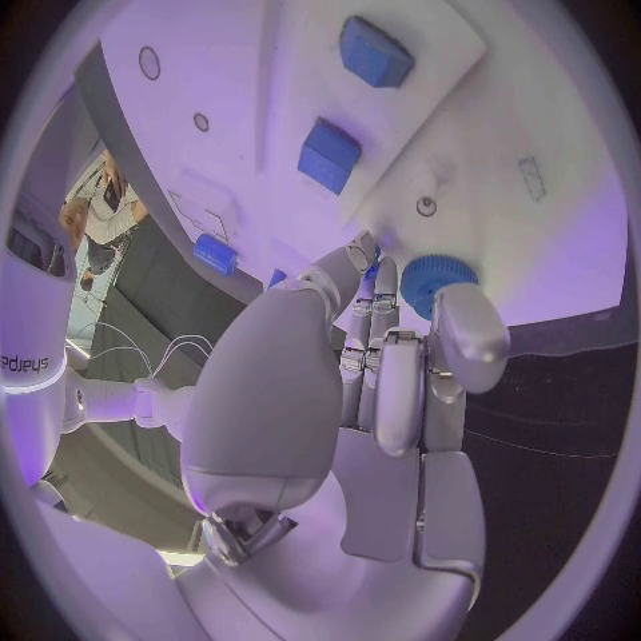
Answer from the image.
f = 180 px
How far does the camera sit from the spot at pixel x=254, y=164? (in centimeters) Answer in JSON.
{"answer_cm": 9.4}
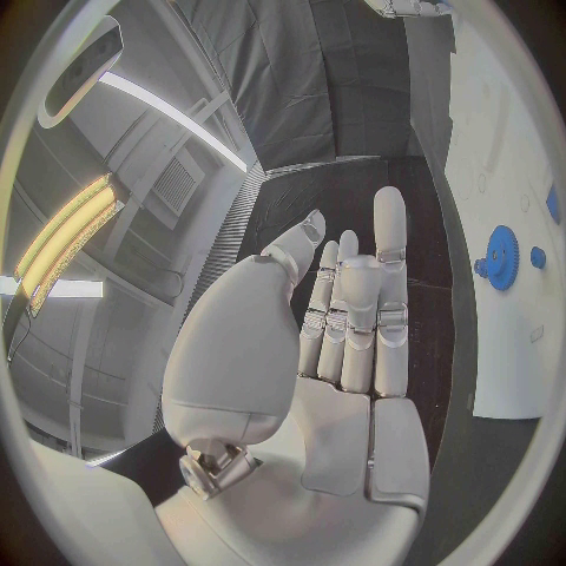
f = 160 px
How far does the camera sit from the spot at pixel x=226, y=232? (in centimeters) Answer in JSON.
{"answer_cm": 132.9}
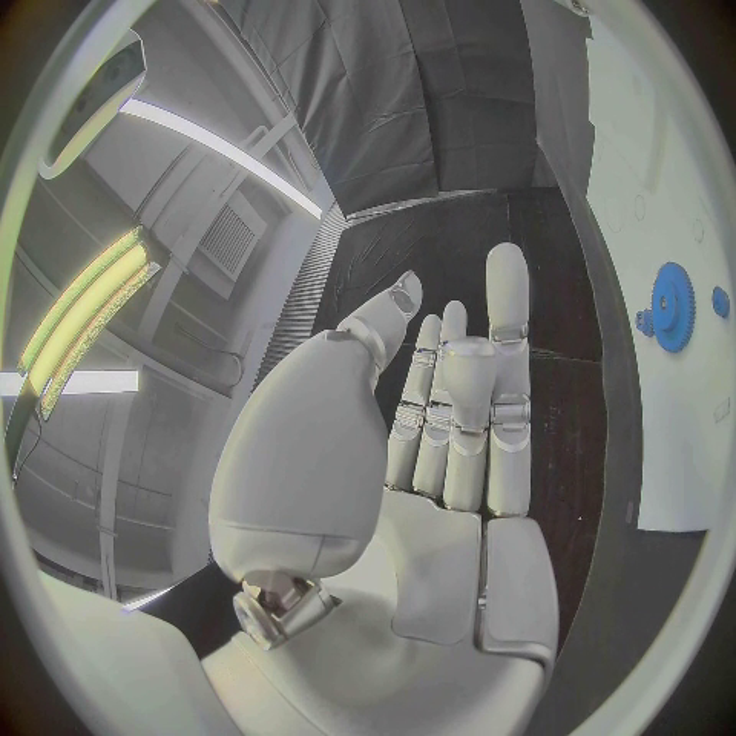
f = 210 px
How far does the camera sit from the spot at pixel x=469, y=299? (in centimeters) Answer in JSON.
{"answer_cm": 76.2}
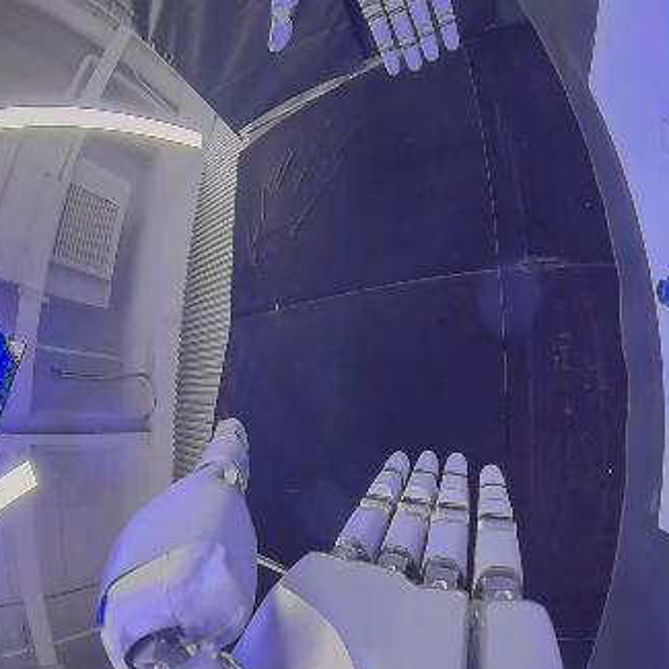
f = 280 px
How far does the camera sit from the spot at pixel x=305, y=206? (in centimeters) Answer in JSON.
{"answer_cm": 100.5}
